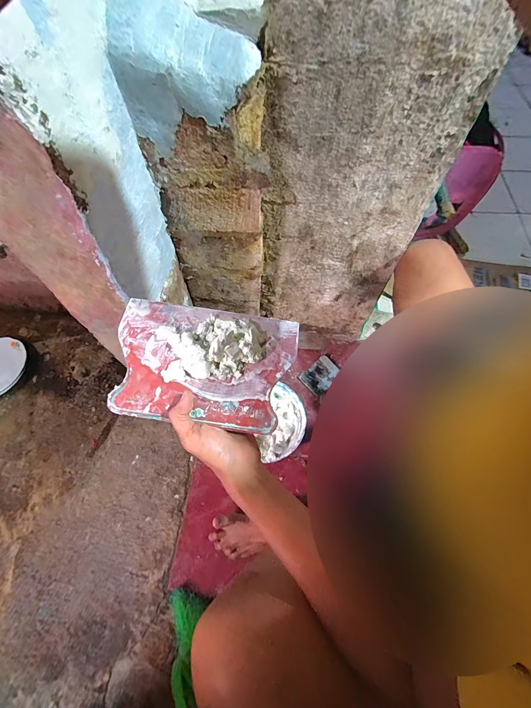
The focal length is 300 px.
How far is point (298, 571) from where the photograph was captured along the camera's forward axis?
0.293m

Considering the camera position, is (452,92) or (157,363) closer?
(157,363)

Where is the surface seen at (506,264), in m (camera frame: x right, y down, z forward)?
(0.943, -0.355, 1.238)

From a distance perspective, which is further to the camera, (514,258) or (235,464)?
(514,258)

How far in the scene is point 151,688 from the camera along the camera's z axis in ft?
1.867

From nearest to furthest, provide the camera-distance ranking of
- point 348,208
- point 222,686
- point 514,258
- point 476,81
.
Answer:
1. point 222,686
2. point 476,81
3. point 348,208
4. point 514,258

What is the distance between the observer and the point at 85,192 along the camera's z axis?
1.015 feet

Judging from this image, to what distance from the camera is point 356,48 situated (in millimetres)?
355

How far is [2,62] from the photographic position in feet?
0.679

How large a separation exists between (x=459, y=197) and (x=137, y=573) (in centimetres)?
146.3

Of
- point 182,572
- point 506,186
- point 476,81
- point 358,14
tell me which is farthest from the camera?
point 506,186

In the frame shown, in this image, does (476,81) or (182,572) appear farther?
(182,572)

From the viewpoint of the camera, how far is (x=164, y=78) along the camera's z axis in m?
0.341

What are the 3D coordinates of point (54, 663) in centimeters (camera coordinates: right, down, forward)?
(-41.3, 60.0, 58.7)

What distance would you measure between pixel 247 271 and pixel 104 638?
793mm

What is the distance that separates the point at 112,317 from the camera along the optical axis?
0.503 m

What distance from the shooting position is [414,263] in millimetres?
583

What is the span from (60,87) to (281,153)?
30.5 centimetres

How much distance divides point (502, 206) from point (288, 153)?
1.447 m

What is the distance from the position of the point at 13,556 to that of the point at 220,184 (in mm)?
932

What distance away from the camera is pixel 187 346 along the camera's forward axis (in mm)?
342

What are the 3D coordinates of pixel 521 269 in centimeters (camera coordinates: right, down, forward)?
(97.8, -32.8, 121.1)

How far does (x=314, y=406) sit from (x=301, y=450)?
12.2 cm
